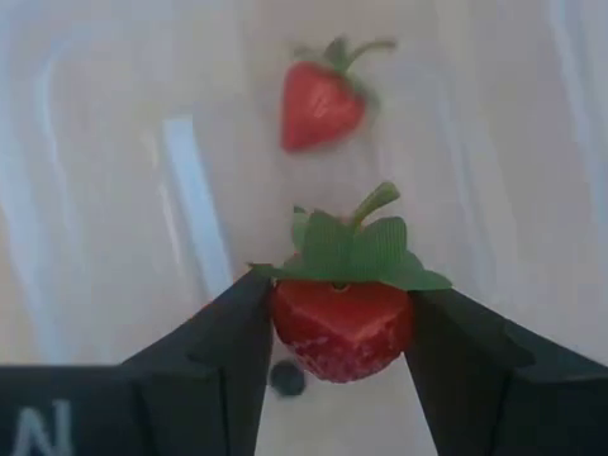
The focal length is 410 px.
Has the point at (575, 328) got more than 7cm of space between it and the camera? True or false?
true
Let me check the distance from the point at (137, 270) to the point at (575, 328). Roughly is fine.
~19cm
What's the z-distance of the point at (530, 433) from the camera? Roughly is fine.
~6cm
